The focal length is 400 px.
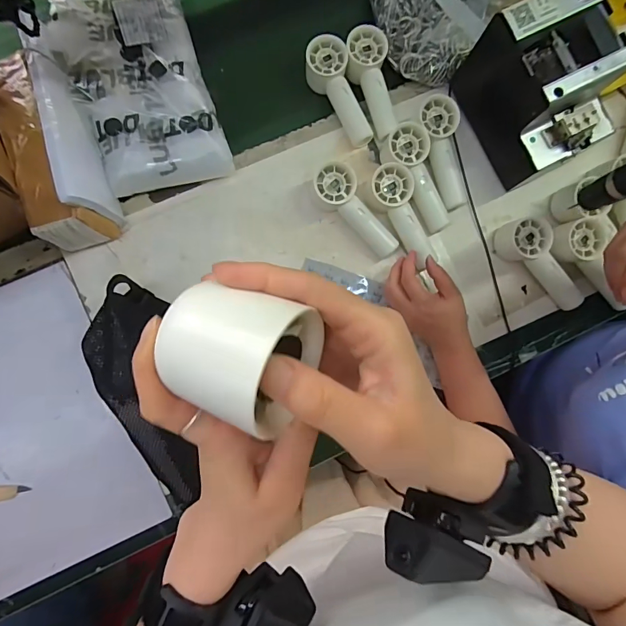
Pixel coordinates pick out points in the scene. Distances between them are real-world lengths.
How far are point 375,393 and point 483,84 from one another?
575mm

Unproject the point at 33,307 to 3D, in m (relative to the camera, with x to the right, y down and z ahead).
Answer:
(-0.386, -0.008, 0.558)

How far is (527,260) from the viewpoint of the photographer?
1.866ft

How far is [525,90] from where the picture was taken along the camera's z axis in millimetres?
524

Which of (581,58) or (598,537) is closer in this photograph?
(598,537)

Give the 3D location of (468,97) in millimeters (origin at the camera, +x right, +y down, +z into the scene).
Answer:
(228, -316, 593)

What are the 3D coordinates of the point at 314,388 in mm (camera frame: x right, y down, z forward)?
(1, 28, 151)

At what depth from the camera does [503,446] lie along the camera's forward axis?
211 mm

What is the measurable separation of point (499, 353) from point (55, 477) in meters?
0.637

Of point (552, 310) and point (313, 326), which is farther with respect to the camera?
point (552, 310)

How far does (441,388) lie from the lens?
561mm

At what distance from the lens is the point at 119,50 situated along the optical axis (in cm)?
52.8

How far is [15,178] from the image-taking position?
49.6 centimetres

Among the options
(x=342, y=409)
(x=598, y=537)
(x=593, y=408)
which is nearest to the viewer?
(x=342, y=409)

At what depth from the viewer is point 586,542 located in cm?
25.6

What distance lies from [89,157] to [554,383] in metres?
0.691

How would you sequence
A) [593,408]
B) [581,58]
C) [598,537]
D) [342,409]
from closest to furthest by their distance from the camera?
1. [342,409]
2. [598,537]
3. [593,408]
4. [581,58]

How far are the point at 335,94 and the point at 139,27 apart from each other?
0.273 m

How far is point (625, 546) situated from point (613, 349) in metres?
0.347

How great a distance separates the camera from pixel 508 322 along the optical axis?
0.580m

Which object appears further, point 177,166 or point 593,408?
point 177,166

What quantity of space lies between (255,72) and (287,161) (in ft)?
0.521

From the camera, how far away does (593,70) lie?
0.458m
